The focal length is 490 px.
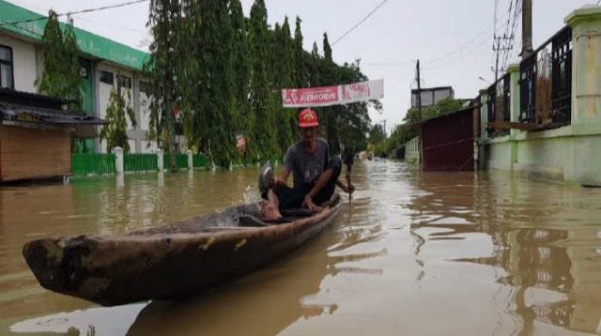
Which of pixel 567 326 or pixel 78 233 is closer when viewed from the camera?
pixel 567 326

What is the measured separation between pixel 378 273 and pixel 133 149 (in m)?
27.3

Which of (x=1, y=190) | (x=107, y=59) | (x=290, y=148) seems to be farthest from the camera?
(x=107, y=59)

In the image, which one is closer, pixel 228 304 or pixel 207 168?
pixel 228 304

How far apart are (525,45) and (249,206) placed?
42.3ft

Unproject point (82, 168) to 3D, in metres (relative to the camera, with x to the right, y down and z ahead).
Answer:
(-8.34, 0.02, 18.89)

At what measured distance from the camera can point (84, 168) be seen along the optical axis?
19.0m

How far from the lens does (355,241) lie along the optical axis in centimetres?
487

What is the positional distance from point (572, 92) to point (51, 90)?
17.0m

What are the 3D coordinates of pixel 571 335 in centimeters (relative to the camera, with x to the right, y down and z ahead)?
(128, 79, 233)

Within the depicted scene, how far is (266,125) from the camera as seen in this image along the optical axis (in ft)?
88.1

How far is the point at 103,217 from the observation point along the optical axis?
22.9 feet

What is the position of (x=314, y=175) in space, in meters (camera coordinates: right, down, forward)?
(0.16, 0.08, 5.66)

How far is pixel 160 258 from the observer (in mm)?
2342

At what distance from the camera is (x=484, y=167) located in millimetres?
20766

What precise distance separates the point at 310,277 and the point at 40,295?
1.79 m

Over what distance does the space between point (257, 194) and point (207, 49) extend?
11.5 m

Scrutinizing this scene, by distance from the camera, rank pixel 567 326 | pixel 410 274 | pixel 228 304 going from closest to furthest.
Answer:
pixel 567 326, pixel 228 304, pixel 410 274

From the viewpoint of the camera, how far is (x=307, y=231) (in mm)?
4223

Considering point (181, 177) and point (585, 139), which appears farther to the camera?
point (181, 177)

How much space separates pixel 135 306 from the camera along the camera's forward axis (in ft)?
9.70

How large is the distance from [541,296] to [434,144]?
689 inches

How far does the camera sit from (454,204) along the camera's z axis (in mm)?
7895
